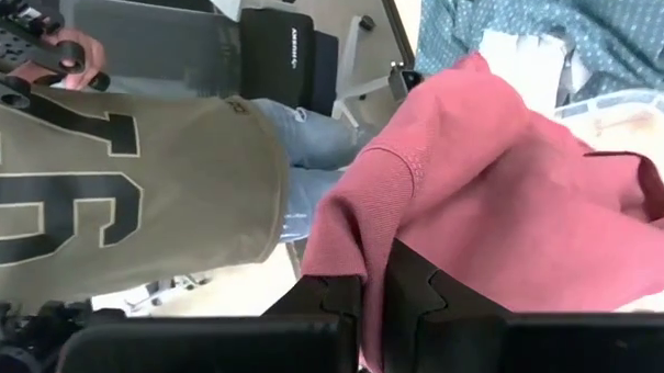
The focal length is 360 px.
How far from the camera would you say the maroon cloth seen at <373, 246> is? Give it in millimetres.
84mm
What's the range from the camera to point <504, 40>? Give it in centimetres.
38.6cm
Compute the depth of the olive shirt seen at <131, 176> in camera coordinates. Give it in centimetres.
63.8cm
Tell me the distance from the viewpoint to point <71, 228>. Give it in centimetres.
58.3cm
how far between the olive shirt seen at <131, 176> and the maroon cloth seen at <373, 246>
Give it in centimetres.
66.6cm
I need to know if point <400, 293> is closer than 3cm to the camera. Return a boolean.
False
